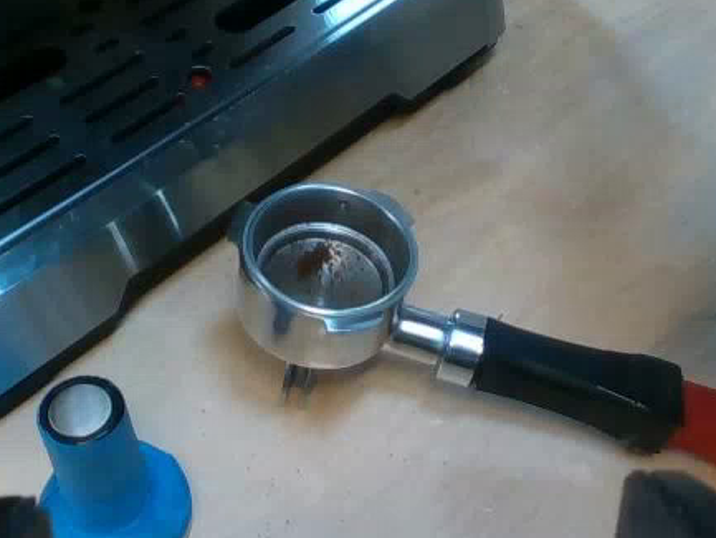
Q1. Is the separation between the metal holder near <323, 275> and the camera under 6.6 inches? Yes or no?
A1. No

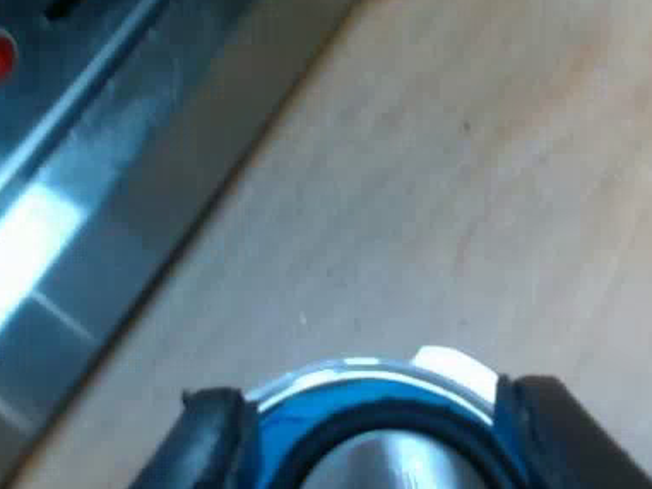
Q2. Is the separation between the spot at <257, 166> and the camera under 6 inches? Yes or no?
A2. No

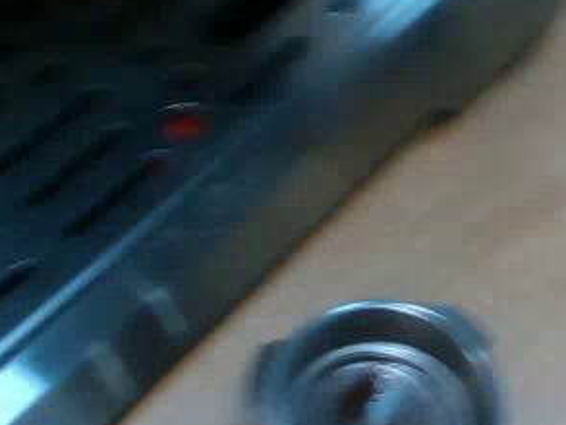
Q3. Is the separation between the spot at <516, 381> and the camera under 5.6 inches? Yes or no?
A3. No

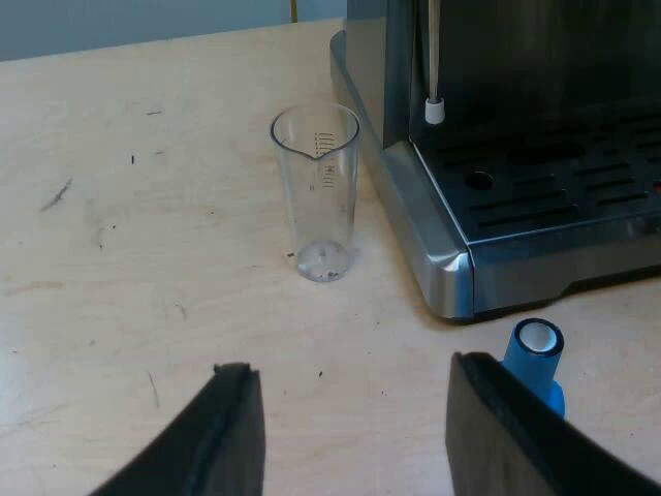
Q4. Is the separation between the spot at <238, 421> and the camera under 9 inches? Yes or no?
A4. Yes

